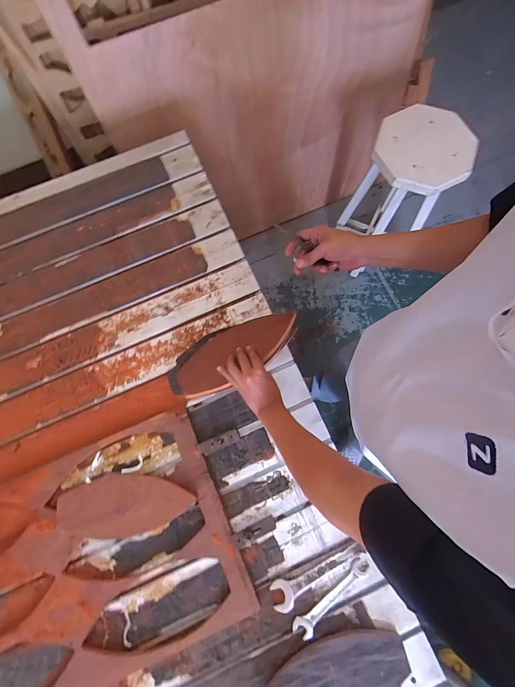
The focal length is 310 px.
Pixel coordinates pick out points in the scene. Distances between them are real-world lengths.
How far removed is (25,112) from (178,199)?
96.8 centimetres

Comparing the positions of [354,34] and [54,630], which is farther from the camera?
[354,34]

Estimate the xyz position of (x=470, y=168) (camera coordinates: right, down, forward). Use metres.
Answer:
(0.704, -0.580, 1.018)

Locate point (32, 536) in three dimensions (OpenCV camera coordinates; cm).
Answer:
(-48.6, 41.8, 66.5)

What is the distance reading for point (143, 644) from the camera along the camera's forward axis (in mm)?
627

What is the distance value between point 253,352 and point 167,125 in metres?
0.994

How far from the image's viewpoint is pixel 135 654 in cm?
61.9

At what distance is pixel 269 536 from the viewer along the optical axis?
0.670 m

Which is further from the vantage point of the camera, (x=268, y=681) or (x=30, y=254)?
(x=30, y=254)

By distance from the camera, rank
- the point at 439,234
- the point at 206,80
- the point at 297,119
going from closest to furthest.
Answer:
the point at 439,234, the point at 206,80, the point at 297,119

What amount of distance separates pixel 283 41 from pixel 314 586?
1550 millimetres

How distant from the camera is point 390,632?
62.7 centimetres

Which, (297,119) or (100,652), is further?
(297,119)

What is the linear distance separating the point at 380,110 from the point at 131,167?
3.940 feet

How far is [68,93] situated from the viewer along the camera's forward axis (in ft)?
3.395

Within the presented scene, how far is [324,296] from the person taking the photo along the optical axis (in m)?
1.574

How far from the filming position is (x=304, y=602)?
637 millimetres

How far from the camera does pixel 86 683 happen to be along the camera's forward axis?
1.992 feet

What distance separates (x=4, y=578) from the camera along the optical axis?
2.166 feet

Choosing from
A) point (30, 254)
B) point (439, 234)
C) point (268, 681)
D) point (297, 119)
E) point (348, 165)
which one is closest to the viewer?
point (439, 234)

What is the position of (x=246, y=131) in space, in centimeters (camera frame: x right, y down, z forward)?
(-4.3, -83.6, 121.3)

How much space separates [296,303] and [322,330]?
196 mm

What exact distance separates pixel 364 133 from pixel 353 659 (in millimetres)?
1820
